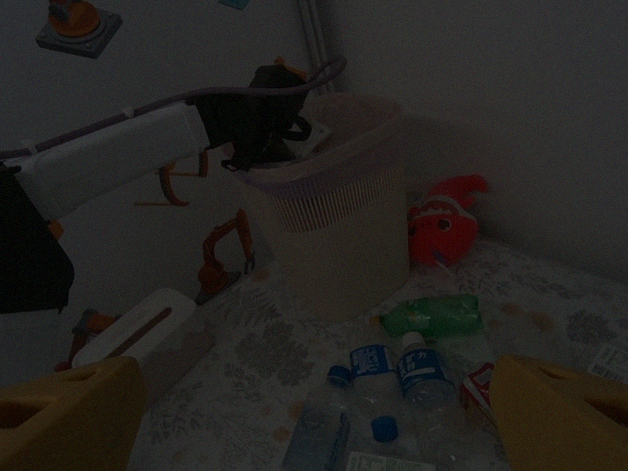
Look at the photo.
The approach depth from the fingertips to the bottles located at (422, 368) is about 28 centimeters.
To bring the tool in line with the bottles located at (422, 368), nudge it right.
